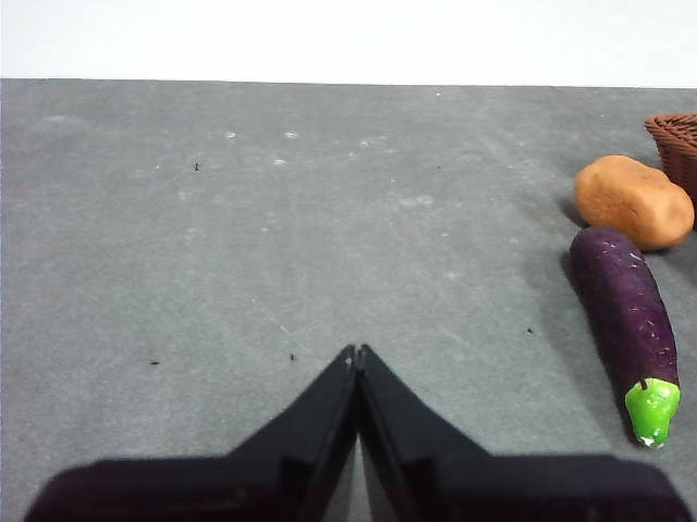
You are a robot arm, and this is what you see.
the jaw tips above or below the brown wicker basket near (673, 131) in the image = below
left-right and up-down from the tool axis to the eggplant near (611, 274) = right: 154 mm and down: 41 mm
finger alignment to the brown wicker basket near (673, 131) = right: 284 mm and up: 26 mm
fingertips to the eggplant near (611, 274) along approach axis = 164 mm
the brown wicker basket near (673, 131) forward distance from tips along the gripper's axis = 343 mm
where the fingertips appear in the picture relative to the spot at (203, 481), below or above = above
